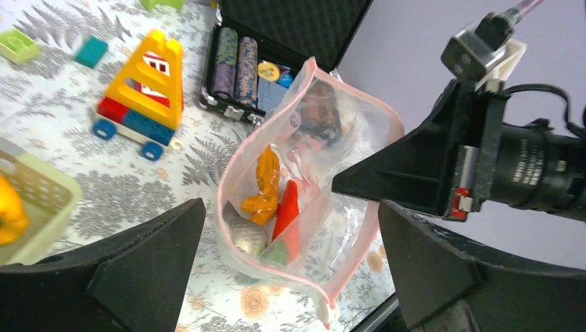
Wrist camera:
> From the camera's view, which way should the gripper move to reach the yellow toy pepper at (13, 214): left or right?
Left
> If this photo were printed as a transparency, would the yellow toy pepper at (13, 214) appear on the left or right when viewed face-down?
Right
